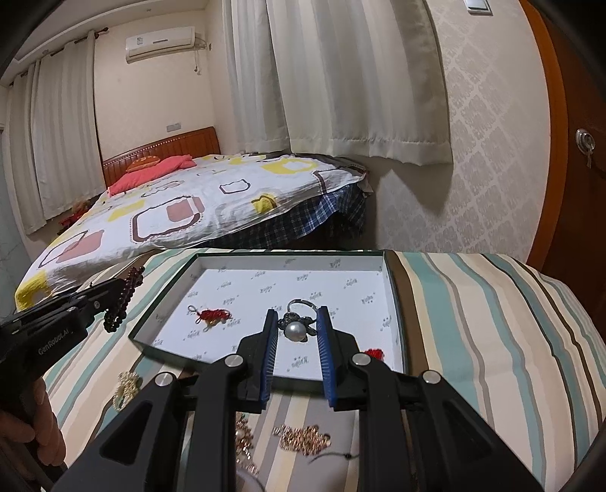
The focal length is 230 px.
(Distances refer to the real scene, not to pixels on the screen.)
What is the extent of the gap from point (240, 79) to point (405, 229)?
1384 millimetres

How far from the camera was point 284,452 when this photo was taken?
5.97 inches

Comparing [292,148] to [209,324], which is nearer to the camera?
[209,324]

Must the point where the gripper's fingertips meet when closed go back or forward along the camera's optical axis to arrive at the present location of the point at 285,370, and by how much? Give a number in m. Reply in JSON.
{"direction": "forward", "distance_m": 0.102}

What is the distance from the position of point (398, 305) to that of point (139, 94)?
2995 mm

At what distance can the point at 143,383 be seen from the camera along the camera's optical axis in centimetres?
21.3

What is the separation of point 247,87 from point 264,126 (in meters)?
0.361

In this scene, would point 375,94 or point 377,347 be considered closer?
point 377,347

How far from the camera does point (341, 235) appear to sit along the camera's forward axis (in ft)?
3.782

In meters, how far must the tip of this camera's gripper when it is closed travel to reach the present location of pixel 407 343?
0.178

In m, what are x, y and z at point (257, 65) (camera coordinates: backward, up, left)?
(-0.961, 1.106, 0.215)

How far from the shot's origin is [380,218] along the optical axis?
96.9 centimetres

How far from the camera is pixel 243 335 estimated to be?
27.9cm

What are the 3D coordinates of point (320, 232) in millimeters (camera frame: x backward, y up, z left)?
(-1109, 128, -122)

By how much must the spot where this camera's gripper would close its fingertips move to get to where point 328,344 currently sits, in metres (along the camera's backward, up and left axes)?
(0.044, 0.003, -0.012)

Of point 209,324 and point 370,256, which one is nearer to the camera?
point 209,324

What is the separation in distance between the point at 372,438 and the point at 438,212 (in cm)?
85.6

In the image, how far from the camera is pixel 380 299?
30.1 cm

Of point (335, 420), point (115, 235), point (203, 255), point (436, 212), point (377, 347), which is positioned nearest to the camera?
point (335, 420)

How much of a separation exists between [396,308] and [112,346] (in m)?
0.415

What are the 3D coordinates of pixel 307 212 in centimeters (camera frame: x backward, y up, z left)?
(-86.3, 17.6, -4.6)

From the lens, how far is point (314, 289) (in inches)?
13.33

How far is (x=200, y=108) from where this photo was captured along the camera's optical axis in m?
2.154

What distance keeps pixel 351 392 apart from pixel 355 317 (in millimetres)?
229

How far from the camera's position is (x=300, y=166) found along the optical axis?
3.145 ft

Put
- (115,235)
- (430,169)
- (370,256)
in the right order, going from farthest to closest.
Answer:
(430,169) → (115,235) → (370,256)

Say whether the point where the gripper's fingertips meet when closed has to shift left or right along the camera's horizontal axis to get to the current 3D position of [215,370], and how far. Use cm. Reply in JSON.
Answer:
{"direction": "left", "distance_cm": 2.7}
